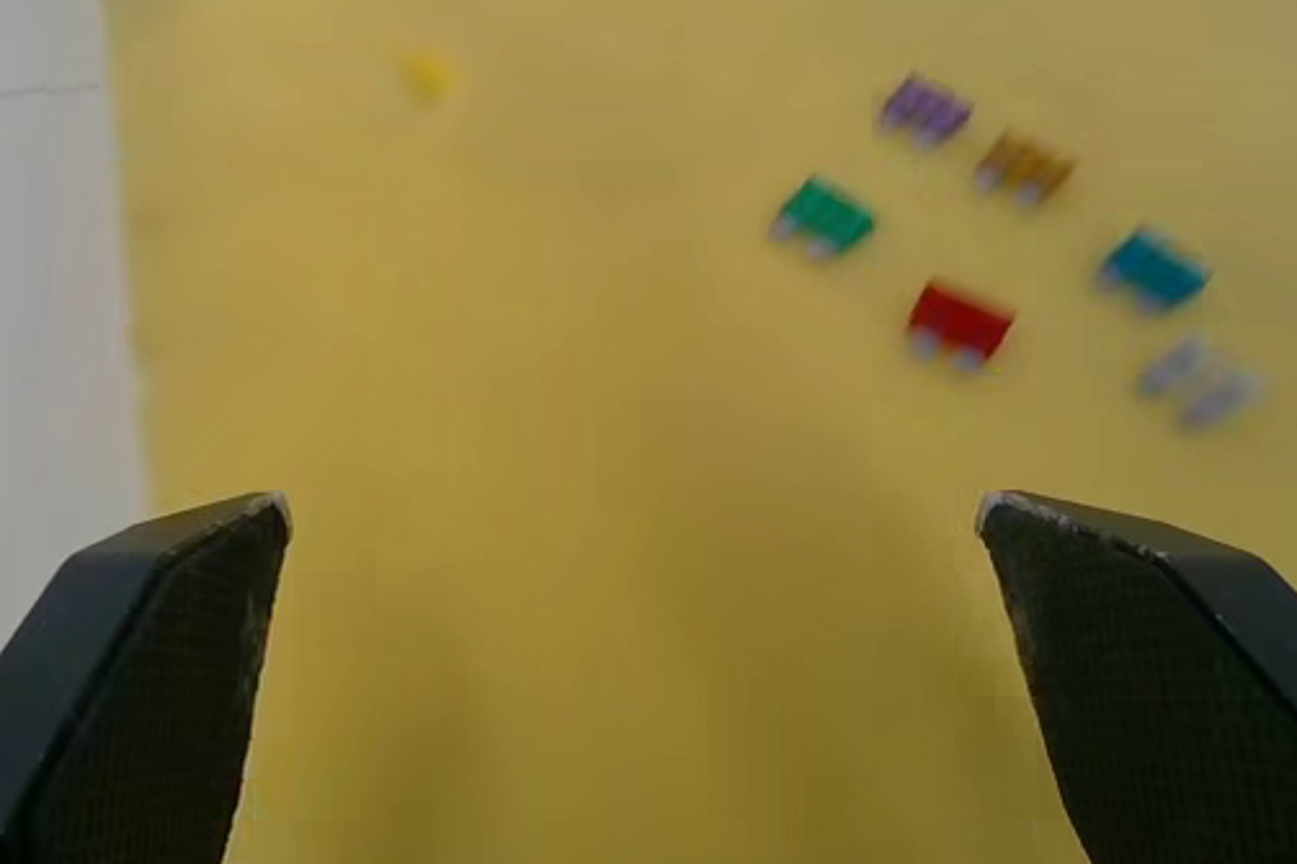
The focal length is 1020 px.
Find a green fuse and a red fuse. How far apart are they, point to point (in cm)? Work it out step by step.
Green fuse: at (818, 215), depth: about 22.4 cm
Red fuse: at (950, 321), depth: about 20.4 cm
Difference across the image: about 3.3 cm
Depth difference = 22.4 - 20.4 = 2.0 cm
Distance = sqrt(difference across the image^2 + depth difference^2) = sqrt(3.3^2 + 2.0^2) = 3.9 cm
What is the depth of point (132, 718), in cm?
6.6
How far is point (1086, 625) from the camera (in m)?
0.08
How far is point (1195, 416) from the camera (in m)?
0.19
